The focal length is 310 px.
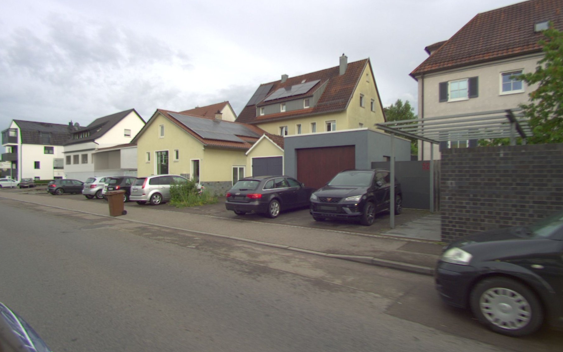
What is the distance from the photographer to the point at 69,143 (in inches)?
2022

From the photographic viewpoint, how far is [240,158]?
77.5 ft

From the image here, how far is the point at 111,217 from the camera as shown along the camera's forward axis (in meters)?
12.8

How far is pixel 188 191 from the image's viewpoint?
53.4 ft

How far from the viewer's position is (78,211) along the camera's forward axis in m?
15.0

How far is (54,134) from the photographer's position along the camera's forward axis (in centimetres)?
5899

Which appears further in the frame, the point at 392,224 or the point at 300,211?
the point at 300,211

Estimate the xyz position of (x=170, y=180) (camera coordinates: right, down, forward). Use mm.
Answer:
(-5827, 247, 16230)

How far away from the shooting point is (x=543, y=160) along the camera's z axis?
227 inches

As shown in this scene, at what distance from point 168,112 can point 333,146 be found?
1440 cm

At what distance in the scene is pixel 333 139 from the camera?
14.3m

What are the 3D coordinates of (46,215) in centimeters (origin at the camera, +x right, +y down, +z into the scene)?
(-963, 158, 1249)

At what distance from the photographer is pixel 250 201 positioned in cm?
1039

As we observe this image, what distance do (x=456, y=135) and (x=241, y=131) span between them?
18.0m

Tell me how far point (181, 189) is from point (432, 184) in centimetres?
1132

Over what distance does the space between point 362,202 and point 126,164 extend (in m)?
28.3

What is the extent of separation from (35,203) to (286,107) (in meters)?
21.0

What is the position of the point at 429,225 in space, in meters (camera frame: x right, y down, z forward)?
(3.96, 1.30, 8.61)

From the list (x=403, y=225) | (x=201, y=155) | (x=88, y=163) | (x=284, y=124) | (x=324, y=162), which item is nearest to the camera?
(x=403, y=225)

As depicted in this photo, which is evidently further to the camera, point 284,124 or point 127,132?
point 127,132

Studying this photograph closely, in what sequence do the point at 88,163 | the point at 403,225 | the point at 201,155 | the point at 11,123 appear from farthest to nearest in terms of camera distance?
1. the point at 11,123
2. the point at 88,163
3. the point at 201,155
4. the point at 403,225

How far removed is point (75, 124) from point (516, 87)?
7323 centimetres

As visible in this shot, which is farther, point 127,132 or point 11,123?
point 11,123
